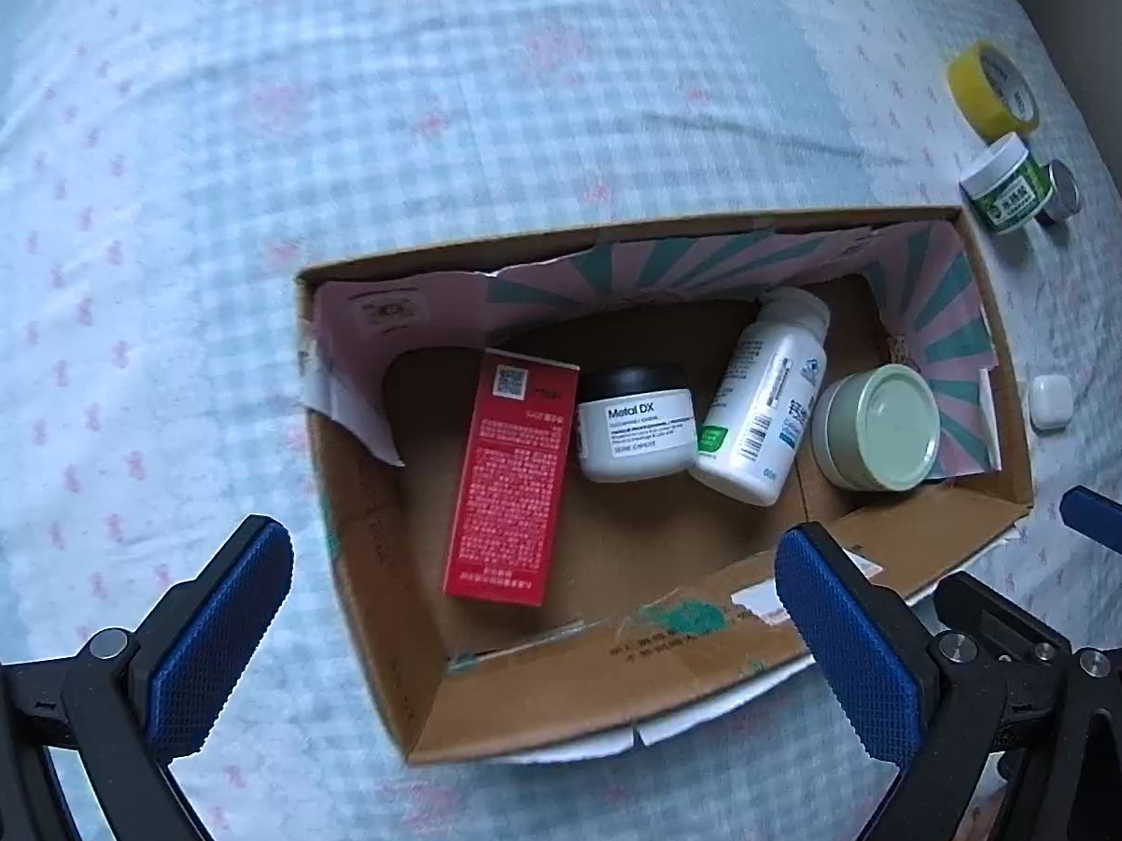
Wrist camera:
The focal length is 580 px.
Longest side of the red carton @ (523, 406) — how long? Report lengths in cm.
Approx. 9.9 centimetres.
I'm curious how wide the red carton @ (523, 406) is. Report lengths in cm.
Approx. 4.0 centimetres.
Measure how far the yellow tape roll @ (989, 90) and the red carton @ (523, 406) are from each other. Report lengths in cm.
Approx. 45.9 centimetres.
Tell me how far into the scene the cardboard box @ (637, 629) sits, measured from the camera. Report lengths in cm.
Approx. 22.0 centimetres.
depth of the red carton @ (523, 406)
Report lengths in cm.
Approx. 23.0 centimetres.
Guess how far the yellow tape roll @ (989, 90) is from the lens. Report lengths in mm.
Approx. 324 millimetres.
